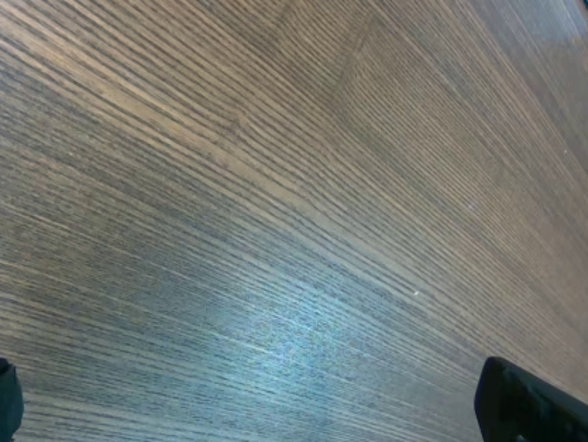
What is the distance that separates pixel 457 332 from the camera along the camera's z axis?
270mm

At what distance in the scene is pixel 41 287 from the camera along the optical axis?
128 mm

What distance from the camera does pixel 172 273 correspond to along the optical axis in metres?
0.155

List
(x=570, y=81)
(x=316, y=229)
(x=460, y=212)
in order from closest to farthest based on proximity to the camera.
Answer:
(x=316, y=229) → (x=460, y=212) → (x=570, y=81)

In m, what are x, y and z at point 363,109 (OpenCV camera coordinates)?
(0.030, -0.049, 0.203)

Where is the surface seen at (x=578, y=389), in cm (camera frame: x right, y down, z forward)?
(22.9, 13.6, 39.1)

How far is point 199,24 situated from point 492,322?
0.804ft

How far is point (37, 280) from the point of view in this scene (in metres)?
0.127

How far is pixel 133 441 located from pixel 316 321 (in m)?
0.087

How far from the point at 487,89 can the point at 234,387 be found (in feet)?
0.675

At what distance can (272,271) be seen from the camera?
0.596ft

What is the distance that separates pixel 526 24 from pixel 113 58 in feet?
0.813

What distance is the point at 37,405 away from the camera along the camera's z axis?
0.131 m

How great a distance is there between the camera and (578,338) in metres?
0.377

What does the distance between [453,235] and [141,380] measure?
17.9 centimetres

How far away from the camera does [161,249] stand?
0.151 m

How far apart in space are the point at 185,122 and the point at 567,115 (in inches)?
11.06

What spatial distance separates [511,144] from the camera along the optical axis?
0.929 ft

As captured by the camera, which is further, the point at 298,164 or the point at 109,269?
the point at 298,164

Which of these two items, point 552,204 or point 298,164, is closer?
point 298,164

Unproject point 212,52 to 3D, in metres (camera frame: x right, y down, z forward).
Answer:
(-0.028, -0.058, 0.155)

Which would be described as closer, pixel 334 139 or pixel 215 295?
pixel 215 295

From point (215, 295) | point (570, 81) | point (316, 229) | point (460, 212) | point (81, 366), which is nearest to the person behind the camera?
point (81, 366)
